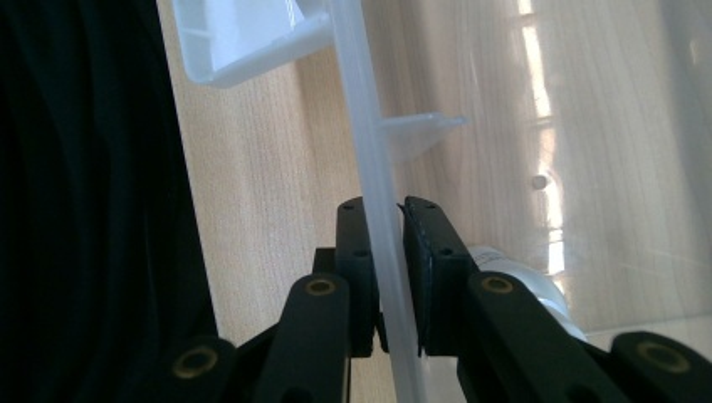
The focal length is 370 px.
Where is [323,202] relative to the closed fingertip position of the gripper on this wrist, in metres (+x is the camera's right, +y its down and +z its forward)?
(-0.023, -0.006, 0.056)

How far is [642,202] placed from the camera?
162 mm

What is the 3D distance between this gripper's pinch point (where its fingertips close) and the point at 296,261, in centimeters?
7.1

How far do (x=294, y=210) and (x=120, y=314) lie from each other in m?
0.11

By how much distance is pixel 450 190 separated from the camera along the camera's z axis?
0.17 meters

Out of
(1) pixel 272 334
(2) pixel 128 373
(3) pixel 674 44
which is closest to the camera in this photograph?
(1) pixel 272 334

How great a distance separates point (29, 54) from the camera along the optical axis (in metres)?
0.16

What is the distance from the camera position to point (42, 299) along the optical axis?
0.535 feet

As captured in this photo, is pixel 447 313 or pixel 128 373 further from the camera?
pixel 128 373

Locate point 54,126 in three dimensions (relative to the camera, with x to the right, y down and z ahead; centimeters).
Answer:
(-13.5, -3.3, 16.2)

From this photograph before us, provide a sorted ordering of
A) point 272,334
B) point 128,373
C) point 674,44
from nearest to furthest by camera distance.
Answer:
point 272,334 → point 674,44 → point 128,373

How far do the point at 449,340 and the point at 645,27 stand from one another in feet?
0.56

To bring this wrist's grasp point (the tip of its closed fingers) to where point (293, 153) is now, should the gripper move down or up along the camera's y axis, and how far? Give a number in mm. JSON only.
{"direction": "up", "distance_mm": 28}

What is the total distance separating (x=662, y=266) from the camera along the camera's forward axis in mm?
163

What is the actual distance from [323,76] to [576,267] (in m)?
0.14

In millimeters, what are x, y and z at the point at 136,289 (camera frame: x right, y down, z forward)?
(-115, 47, 191)

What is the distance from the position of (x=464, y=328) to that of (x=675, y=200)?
15.4cm

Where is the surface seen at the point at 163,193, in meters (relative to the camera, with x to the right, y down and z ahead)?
(-0.099, -0.004, 0.189)

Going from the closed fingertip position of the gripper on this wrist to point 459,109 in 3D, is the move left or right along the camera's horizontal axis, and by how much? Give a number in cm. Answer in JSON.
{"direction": "right", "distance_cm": 3.8}

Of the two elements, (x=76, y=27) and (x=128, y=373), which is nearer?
(x=76, y=27)

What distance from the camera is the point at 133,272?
0.615 ft

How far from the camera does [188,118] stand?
16.9 cm

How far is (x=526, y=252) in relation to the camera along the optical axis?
0.541 ft

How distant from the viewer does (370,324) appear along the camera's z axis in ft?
0.24

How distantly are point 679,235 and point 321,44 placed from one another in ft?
0.58

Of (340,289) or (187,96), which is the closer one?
(340,289)

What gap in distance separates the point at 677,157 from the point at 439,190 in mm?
106
